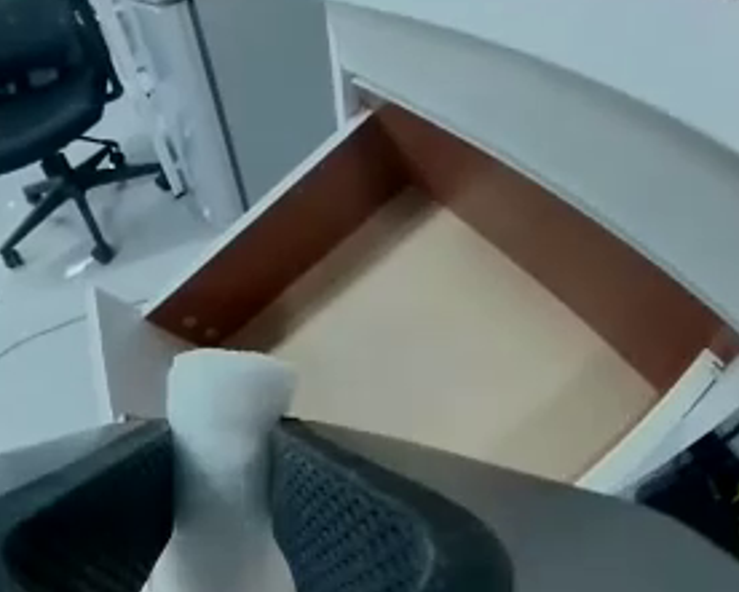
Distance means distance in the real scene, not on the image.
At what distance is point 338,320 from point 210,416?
27.4 cm

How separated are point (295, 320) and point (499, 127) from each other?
25.6 cm

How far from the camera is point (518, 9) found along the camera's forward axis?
0.378 ft

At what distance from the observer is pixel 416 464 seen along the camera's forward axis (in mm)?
97

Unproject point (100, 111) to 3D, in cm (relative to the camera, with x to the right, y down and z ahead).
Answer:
(-65.8, -45.9, 79.0)

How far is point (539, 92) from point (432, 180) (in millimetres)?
195

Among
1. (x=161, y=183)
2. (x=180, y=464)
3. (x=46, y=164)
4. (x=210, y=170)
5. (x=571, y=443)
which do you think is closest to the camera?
(x=180, y=464)

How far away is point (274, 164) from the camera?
2.566ft

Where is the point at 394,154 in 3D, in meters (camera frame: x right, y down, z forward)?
(0.027, -0.127, 0.362)

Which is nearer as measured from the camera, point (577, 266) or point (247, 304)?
point (577, 266)

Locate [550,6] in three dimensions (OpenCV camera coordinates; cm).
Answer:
(6.6, -8.9, 11.6)

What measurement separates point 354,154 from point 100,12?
3.168 ft

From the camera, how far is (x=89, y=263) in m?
1.03

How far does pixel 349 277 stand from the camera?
0.39 meters

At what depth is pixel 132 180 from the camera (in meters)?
1.29

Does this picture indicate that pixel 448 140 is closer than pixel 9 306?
Yes

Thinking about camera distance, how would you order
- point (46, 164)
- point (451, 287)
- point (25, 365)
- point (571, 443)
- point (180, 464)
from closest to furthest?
point (180, 464), point (571, 443), point (451, 287), point (25, 365), point (46, 164)

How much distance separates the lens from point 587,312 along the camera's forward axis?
0.992 feet

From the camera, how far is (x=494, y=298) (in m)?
0.34

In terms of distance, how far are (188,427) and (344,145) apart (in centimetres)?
27.8

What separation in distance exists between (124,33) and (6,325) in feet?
3.06

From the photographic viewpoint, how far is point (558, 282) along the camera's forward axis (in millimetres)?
313
